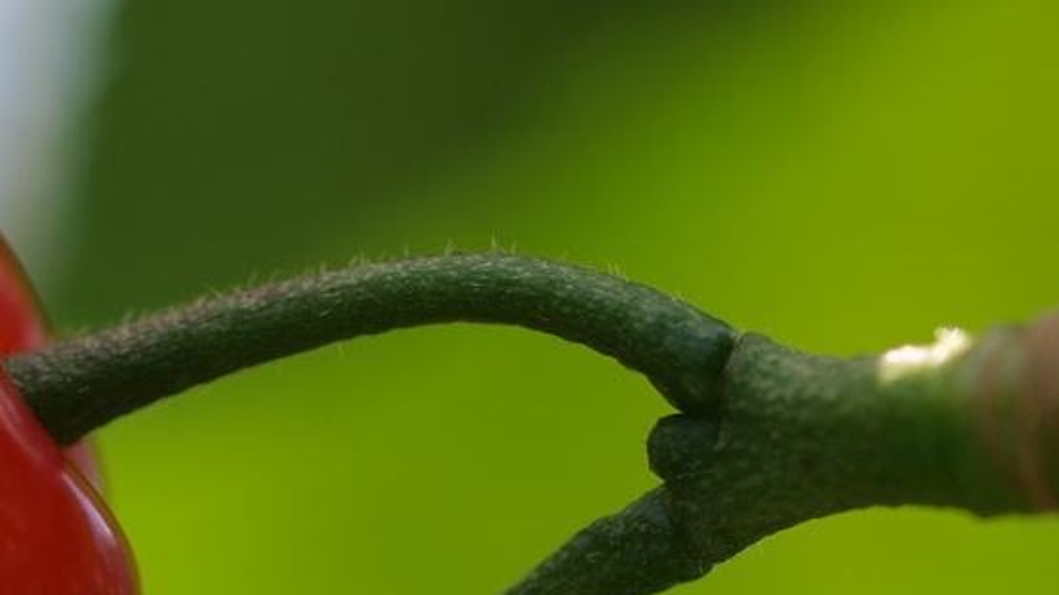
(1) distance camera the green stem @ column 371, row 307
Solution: I'd estimate 6.4 centimetres.
